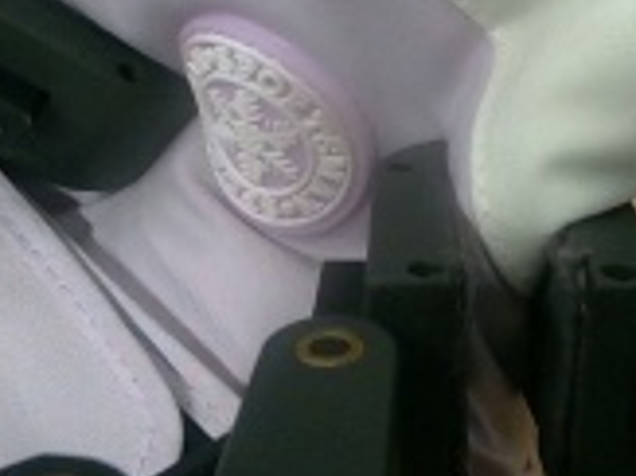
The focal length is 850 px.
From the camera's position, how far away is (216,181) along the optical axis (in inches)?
3.99

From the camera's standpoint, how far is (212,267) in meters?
0.103

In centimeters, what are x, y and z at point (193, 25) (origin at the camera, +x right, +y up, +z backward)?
(-1.3, 2.3, -9.3)

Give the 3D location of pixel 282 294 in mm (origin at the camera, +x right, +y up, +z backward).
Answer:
(-4, -7, -103)

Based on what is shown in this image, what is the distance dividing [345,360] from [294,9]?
0.132 feet

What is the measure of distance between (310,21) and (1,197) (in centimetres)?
4.6

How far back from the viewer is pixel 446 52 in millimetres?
91

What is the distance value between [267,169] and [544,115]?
0.032 meters

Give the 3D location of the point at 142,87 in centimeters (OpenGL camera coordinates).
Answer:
(-1.9, 1.7, -9.4)

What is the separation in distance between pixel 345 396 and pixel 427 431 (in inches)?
0.67

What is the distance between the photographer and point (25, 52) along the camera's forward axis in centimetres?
8.7

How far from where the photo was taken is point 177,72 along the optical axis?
9.9 centimetres

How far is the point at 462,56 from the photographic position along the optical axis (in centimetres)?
9.1

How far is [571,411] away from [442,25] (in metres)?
0.042

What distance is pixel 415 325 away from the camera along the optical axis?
0.076 m

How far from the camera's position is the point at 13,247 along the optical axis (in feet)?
0.351

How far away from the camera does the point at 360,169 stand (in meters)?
0.099

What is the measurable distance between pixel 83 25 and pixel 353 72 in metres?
0.030
